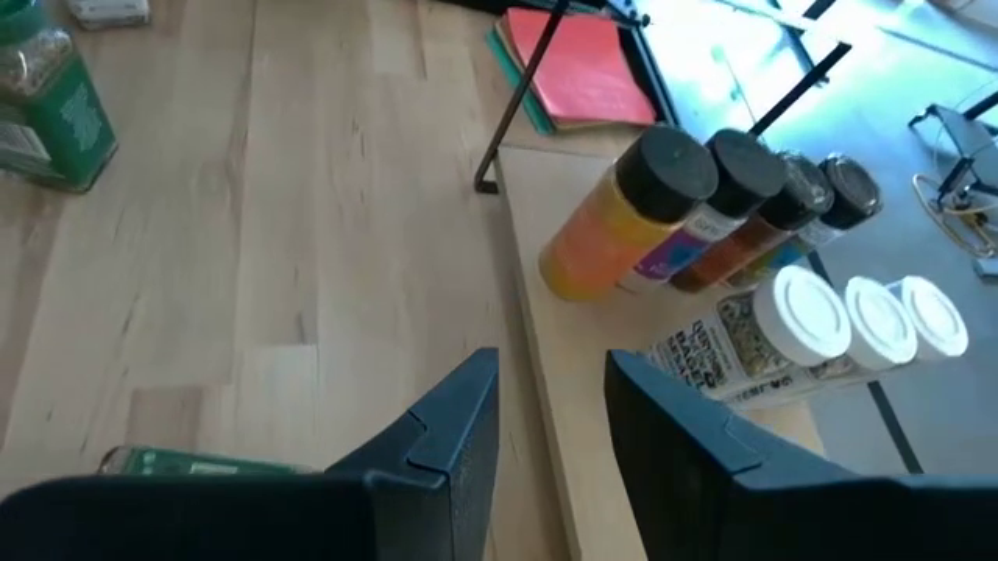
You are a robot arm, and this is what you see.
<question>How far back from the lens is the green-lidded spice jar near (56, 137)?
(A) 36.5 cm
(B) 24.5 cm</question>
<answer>(B) 24.5 cm</answer>
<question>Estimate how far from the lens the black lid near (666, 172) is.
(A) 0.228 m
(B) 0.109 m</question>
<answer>(A) 0.228 m</answer>
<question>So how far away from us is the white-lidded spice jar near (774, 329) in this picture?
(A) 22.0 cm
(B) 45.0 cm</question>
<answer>(A) 22.0 cm</answer>
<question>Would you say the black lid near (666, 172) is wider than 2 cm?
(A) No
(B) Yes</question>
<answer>(B) Yes</answer>
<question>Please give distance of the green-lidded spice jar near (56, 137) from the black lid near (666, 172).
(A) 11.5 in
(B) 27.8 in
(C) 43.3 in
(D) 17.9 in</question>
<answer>(A) 11.5 in</answer>
